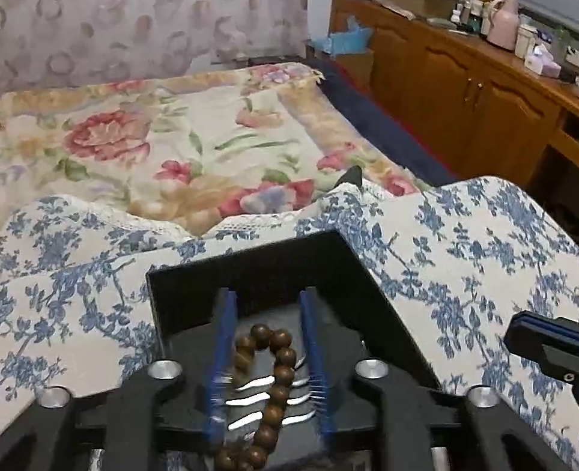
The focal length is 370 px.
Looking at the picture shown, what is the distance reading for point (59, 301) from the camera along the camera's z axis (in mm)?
243

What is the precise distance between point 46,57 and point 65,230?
1516mm

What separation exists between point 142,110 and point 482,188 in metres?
0.993

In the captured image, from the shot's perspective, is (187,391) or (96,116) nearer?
(187,391)

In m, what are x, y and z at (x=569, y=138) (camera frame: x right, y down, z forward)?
(0.977, -0.308, 0.975)

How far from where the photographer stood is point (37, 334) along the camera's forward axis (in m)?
0.218

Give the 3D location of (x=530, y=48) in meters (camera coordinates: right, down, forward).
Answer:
(1.022, -0.748, 1.155)

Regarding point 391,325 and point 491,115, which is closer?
point 391,325

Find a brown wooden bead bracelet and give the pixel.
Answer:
[263, 393]

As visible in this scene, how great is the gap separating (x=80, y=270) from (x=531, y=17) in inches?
78.67

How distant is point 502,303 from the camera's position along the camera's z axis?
0.286 m

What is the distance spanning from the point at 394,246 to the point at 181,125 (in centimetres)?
84.5

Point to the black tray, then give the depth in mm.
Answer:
[257, 267], 239 mm

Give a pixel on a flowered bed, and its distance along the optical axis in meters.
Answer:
[179,147], 0.907 meters

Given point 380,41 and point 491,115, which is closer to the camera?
point 491,115

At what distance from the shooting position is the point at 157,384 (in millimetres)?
76

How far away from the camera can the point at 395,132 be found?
1.067 metres

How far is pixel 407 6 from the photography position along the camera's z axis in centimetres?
146.6

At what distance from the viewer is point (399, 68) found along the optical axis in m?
1.637

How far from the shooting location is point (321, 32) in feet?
6.706
